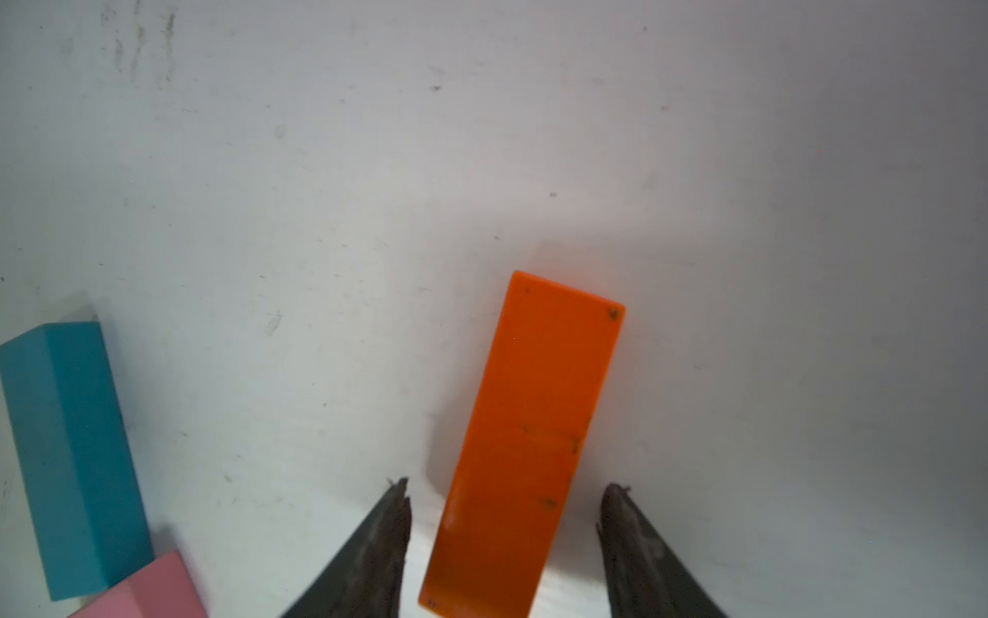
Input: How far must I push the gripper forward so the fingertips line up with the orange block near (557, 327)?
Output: 0.9 cm
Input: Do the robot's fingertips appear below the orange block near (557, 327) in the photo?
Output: yes
